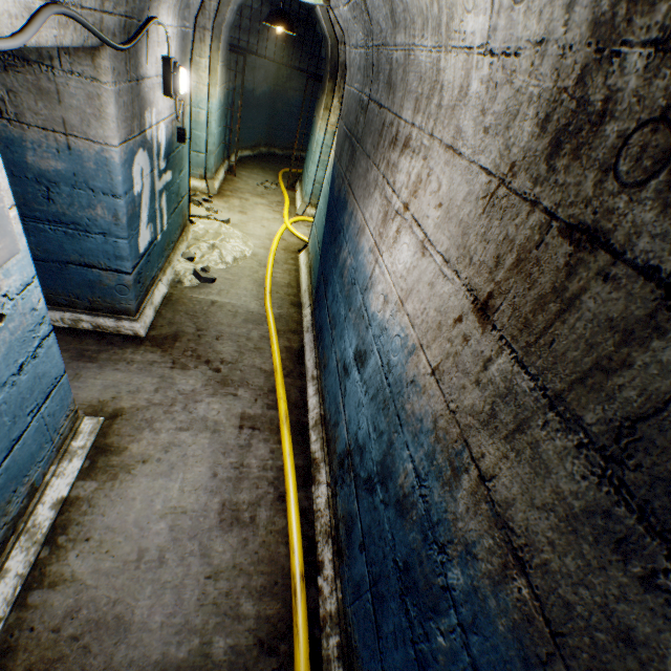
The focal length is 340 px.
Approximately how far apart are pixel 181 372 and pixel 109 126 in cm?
185

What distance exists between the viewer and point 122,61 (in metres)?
2.10

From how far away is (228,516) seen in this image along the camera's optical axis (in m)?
2.19

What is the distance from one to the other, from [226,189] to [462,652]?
7.19 meters

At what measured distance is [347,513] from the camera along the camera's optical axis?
198 centimetres

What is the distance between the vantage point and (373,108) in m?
2.63

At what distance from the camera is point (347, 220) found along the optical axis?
9.77ft

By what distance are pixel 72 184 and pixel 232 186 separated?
16.0ft

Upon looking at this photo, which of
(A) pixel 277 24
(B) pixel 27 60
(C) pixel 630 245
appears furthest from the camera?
(A) pixel 277 24

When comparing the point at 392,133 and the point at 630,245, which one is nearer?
the point at 630,245

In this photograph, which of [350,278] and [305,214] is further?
[305,214]

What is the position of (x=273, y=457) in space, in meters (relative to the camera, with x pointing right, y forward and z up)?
(-0.48, 2.59, -0.94)

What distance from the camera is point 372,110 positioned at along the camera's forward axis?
2.65m

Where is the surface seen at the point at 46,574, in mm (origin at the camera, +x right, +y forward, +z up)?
(-1505, 1748, -1243)

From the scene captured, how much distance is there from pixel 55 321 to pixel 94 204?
3.91 ft

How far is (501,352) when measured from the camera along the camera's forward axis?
98cm

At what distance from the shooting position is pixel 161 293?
11.7ft

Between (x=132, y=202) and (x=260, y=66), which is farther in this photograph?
(x=260, y=66)

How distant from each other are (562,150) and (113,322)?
3395 mm

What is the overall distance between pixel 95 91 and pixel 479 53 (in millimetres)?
2169

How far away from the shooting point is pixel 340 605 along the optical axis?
1853mm

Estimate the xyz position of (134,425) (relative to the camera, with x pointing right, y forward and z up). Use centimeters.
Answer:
(-148, 248, -66)

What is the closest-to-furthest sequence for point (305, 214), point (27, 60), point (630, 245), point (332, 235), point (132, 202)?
point (630, 245), point (27, 60), point (132, 202), point (332, 235), point (305, 214)
